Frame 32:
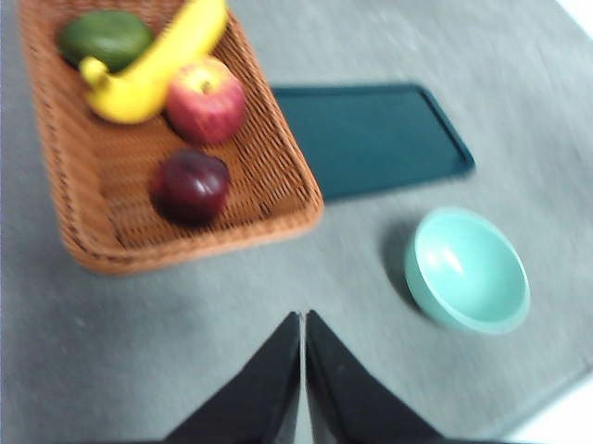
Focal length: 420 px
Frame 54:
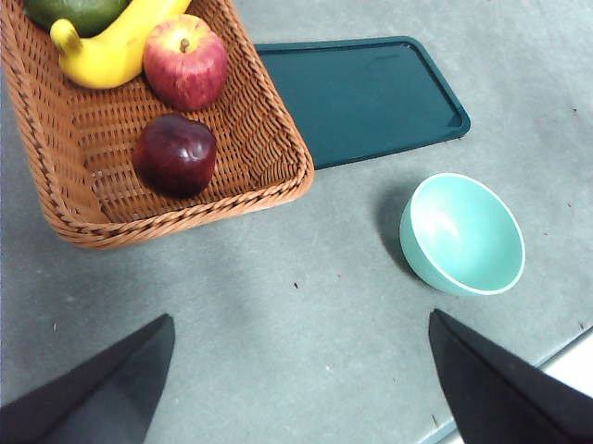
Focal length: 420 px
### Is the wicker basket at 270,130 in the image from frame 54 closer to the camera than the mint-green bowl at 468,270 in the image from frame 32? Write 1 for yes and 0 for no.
1

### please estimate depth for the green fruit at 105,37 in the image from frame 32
14.6 inches

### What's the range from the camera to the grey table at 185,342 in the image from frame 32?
12.8 inches

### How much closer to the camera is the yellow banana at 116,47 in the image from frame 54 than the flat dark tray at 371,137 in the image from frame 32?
6.8 inches

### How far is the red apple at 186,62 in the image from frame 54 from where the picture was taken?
13.3 inches

